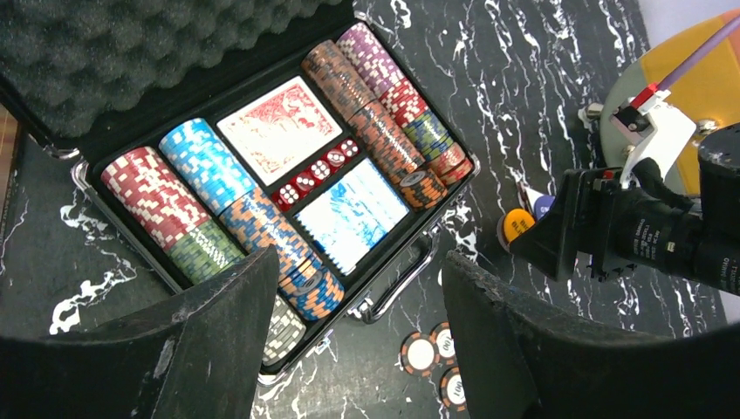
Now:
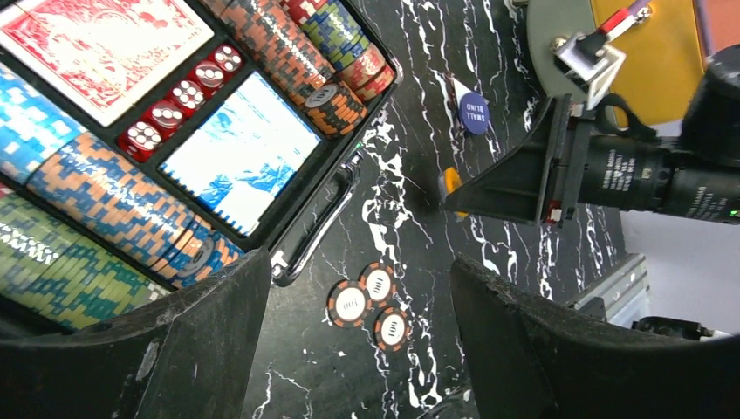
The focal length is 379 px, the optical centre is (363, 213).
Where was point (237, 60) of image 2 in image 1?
[355, 149]
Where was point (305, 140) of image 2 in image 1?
[397, 210]
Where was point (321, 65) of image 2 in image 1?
[415, 156]
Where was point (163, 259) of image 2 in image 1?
[289, 278]
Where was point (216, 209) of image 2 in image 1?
[327, 252]
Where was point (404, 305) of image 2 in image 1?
hidden
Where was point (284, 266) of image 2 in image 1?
[370, 304]
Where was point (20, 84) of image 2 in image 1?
[230, 155]
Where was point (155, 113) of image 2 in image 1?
[298, 180]
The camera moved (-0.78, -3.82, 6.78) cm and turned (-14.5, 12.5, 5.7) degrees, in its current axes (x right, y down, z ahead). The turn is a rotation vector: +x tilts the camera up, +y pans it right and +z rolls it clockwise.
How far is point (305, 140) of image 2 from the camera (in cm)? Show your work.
Same point in image 1: (397, 210)
Lens distortion: small
Without the rotation = (397, 210) rotated by (14.5, -12.5, -5.7) degrees = (308, 112)
Shift in y = 112 - 140 = -28 px
Pixels from centre = 112 - 213 = -101 px
Depth = (focal length · move down - pixels from centre · move ahead) / shift = (379 · (-3.82) - (-101) · 6.78) / (-28) = (-1447.78 - (-684.78)) / (-28) = -763 / (-28) = 27.2 cm
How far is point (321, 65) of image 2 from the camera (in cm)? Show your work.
Same point in image 1: (415, 156)
Lens distortion: small
Without the rotation = (415, 156) rotated by (14.5, -12.5, -5.7) degrees = (321, 51)
Shift in y = 51 - 65 = -14 px
Pixels from centre = 51 - 213 = -162 px
Depth = (focal length · move down - pixels from centre · move ahead) / shift = (379 · (-3.82) - (-162) · 6.78) / (-14) = (-1447.78 - (-1098.36)) / (-14) = -349.42 / (-14) = 25.0 cm
